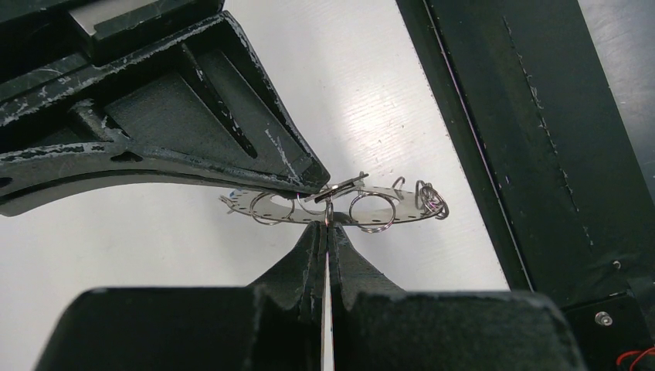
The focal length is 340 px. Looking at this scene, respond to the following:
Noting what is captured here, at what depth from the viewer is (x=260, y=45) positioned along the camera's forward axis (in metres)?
0.386

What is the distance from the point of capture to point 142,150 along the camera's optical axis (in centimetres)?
11.0

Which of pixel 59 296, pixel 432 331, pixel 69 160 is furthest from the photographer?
pixel 59 296

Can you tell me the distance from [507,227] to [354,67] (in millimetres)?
238

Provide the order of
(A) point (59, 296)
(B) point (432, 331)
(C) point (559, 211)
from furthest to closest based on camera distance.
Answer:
(A) point (59, 296) → (C) point (559, 211) → (B) point (432, 331)

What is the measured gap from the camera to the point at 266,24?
38.4 centimetres

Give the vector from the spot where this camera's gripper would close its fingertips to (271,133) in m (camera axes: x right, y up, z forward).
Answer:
(-0.024, 0.042, -0.005)

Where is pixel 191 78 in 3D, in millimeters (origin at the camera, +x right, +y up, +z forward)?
(-54, 42, 128)

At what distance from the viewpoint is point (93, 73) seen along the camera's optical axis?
0.335 ft

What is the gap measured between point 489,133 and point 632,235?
0.171 m

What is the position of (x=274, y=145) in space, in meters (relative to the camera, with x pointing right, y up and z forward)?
(-0.025, 0.018, 0.145)

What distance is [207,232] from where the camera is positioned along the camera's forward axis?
410 millimetres

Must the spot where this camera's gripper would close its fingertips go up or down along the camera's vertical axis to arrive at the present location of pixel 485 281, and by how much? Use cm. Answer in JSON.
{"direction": "down", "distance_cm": 8.2}

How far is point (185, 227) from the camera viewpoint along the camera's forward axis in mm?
415

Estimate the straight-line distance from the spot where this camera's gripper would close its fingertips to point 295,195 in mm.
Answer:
22

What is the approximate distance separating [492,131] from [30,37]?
0.361 meters

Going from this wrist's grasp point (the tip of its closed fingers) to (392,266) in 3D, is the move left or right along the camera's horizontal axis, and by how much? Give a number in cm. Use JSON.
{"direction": "right", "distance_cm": 6.9}

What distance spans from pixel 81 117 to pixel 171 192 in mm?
337

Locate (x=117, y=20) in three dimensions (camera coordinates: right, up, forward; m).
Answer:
(-0.065, 0.051, 0.101)

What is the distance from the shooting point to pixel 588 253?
338 mm

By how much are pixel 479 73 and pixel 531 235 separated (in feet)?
0.586

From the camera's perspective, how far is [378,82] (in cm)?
36.5

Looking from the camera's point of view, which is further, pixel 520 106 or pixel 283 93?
pixel 283 93

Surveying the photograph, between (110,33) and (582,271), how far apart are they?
1.392 feet

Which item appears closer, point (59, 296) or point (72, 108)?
point (72, 108)

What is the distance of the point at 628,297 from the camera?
331mm

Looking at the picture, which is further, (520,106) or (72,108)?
(520,106)
